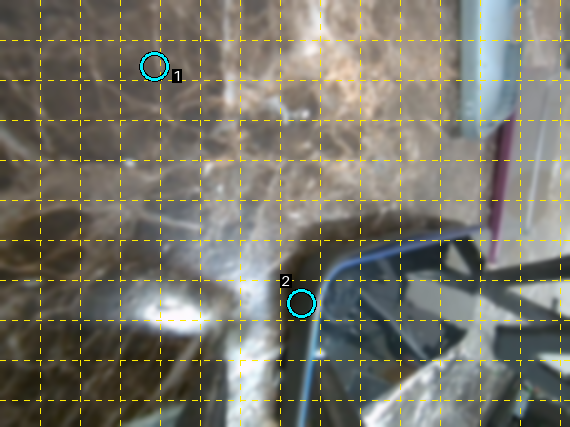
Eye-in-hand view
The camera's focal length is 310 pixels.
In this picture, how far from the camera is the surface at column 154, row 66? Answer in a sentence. The depth at the surface at column 154, row 66 is 7.0 cm.
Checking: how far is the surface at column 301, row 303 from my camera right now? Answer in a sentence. The distance from the camera to the surface at column 301, row 303 is 11.1 cm.
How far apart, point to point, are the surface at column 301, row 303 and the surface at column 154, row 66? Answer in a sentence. A string stretched from the surface at column 301, row 303 to the surface at column 154, row 66 would measure 8.2 cm.
